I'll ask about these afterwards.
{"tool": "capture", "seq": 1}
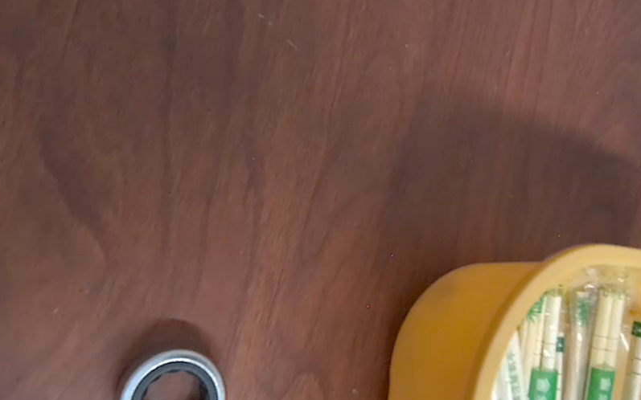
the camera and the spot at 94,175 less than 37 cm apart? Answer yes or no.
yes

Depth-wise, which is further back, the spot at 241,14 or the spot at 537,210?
the spot at 537,210

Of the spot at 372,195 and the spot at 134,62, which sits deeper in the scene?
the spot at 372,195

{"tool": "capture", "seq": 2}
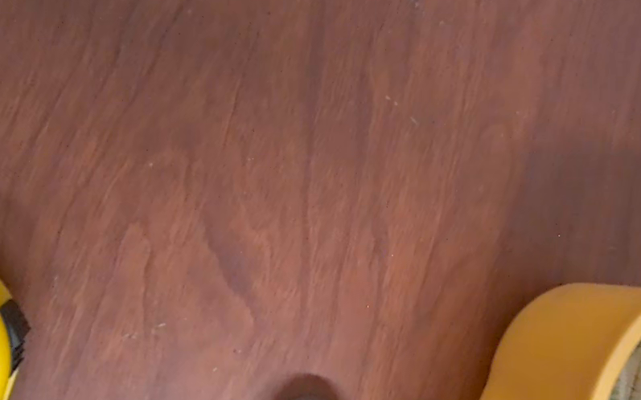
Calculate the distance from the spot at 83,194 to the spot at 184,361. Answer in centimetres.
5.9 cm

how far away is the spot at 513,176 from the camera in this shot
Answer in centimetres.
21.6 cm

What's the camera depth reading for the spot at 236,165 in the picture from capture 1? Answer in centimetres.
18.1 cm

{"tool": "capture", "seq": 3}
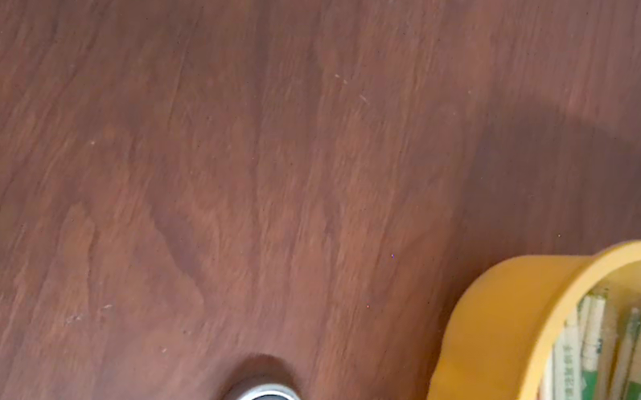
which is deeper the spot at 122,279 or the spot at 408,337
the spot at 408,337

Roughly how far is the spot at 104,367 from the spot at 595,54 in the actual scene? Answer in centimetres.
23.3 cm

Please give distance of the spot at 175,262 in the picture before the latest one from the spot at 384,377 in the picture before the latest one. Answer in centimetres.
8.6 cm

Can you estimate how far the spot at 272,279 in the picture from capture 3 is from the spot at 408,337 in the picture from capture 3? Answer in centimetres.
6.1 cm

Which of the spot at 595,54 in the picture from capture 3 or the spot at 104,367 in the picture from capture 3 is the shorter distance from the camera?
the spot at 104,367 in the picture from capture 3

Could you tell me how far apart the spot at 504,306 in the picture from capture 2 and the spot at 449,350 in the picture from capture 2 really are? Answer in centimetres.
3.0 cm

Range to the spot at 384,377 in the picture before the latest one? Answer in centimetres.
20.0 cm

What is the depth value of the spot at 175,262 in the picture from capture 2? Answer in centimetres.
17.6 cm

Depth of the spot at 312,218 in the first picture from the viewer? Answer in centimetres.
19.1 cm

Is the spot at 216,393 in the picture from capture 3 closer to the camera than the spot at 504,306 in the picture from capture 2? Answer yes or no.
yes

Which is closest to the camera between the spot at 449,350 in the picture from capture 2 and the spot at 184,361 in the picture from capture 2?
the spot at 184,361 in the picture from capture 2

